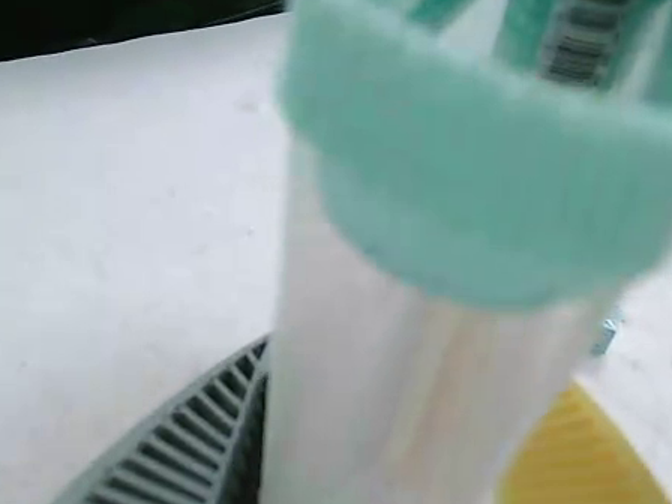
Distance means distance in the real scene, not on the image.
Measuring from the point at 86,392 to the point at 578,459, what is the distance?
0.224 m

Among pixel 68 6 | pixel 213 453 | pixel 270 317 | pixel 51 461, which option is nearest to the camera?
pixel 213 453

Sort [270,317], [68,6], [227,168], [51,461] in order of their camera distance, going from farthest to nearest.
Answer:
1. [68,6]
2. [227,168]
3. [270,317]
4. [51,461]

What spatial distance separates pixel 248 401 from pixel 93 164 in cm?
29.5

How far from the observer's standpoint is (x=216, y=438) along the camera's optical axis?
99 mm

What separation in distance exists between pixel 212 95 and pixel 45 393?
0.213 m

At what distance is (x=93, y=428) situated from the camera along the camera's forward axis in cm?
26.4

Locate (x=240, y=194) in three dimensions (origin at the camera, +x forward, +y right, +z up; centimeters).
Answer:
(35.7, -5.0, 3.1)

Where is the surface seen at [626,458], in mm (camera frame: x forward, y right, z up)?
(98, 41, -29)

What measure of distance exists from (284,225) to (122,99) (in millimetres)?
151

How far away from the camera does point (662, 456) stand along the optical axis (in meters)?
0.258

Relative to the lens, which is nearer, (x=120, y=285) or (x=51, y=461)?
(x=51, y=461)

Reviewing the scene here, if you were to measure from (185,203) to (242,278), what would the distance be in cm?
6.2

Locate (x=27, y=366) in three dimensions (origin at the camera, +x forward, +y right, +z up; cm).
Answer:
(28.3, -12.8, -4.8)

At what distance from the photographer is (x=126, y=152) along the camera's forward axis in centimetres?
37.9

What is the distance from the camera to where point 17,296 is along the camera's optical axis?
30.8 centimetres

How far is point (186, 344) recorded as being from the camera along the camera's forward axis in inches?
11.46

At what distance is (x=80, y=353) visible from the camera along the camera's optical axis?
28.7cm

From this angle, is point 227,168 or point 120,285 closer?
point 120,285

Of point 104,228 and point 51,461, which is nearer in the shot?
point 51,461

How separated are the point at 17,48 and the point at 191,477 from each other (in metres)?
0.605

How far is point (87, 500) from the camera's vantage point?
84 mm

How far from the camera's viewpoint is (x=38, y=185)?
0.358m
